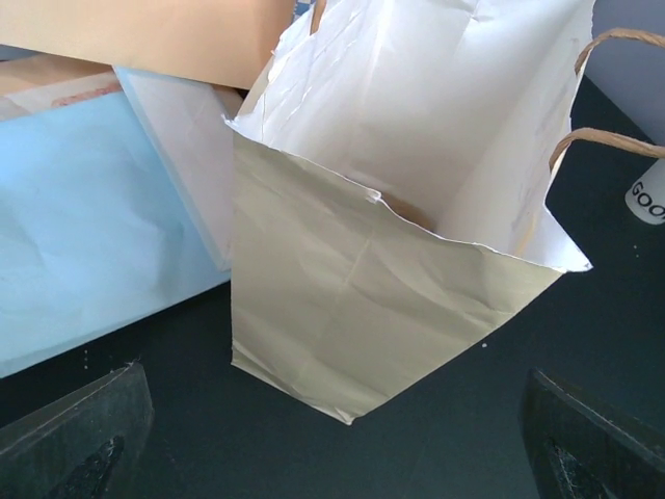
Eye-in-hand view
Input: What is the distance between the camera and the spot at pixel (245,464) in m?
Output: About 0.303 m from the camera.
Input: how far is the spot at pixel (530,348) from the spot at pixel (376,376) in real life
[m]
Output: ~0.255 m
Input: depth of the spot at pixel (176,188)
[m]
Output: Around 0.337 m.
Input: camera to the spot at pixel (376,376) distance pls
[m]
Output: It's 0.224 m away.
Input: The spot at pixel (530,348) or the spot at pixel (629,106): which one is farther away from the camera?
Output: The spot at pixel (629,106) is the farther one.
